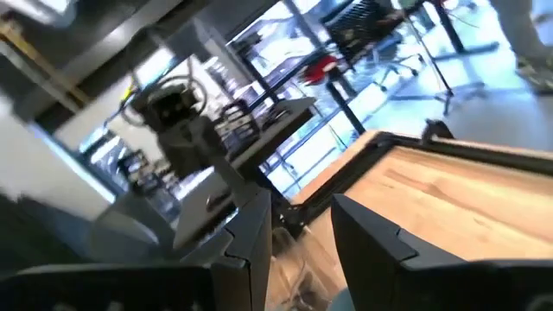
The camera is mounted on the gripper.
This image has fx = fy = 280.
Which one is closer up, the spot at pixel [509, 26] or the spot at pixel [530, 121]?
The spot at pixel [530, 121].
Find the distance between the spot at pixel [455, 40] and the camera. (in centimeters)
292 centimetres.
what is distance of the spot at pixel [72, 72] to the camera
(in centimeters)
281 centimetres.
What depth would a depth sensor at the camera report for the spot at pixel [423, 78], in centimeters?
302 centimetres.
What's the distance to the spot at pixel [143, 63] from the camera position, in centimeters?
299 centimetres.
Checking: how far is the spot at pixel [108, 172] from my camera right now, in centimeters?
316 centimetres.
